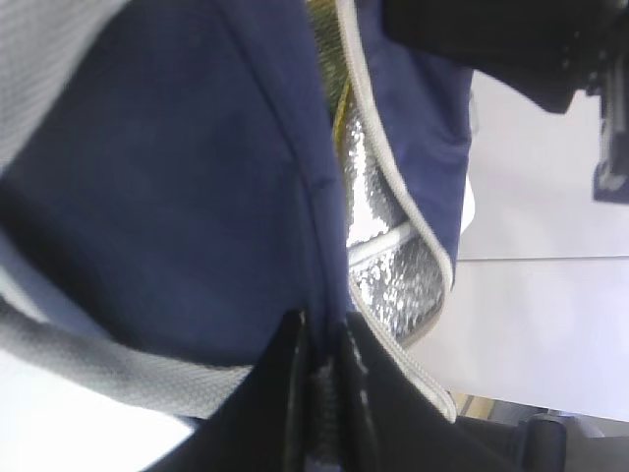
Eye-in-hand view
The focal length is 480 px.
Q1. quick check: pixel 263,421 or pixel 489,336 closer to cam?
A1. Pixel 263,421.

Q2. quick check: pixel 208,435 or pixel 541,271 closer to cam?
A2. Pixel 208,435.

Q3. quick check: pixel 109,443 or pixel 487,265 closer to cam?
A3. Pixel 109,443.

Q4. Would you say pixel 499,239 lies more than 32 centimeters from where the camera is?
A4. Yes.

